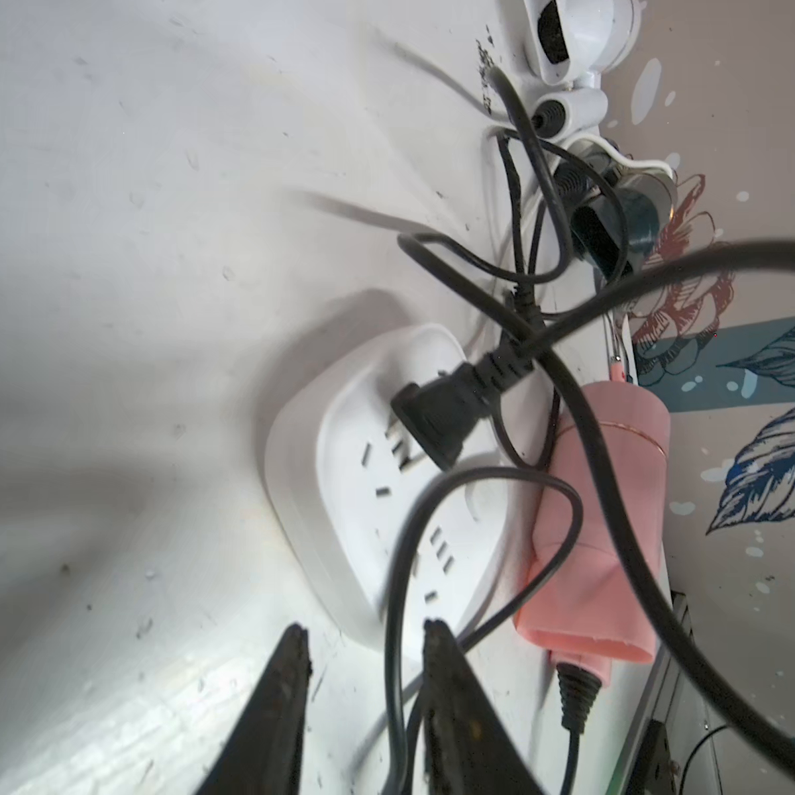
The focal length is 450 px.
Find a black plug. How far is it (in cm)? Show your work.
Pixel: (440, 409)
Edges: (415, 438), (516, 352)
Apparent span = √((516 − 415)² + (438 − 352)²) = 133 px
Real span ≈ 3.7 cm
Distance = focal length × real span ÷ apparent span = 450 × 3.7 ÷ 133 = 12.5 cm
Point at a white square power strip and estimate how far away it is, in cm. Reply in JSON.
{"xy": [347, 468], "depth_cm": 13.3}
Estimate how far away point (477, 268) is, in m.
0.265
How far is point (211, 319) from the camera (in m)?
0.136
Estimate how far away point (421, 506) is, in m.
0.154
